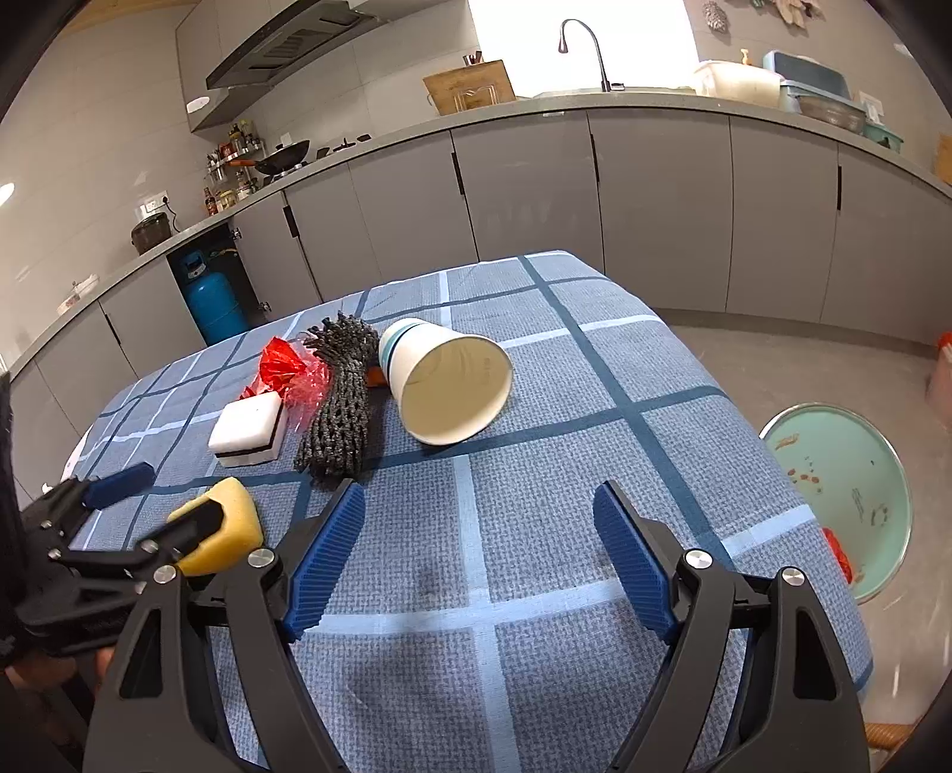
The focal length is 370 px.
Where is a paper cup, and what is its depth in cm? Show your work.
Location: (451, 382)
Edges: (424, 442), (454, 331)
Size in pixels = √((454 - 424)² + (442 - 331)²) = 115 px
Actual size ≈ 6.6 cm
Distance = focal length · actual size / size in pixels = 370 · 6.6 / 115 = 21.2 cm
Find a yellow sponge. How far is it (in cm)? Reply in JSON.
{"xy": [239, 535], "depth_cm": 16.0}
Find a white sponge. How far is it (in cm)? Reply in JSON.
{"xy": [249, 427], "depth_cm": 23.2}
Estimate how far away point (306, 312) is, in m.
0.462
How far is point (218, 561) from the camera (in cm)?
15.3
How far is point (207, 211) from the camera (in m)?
1.626
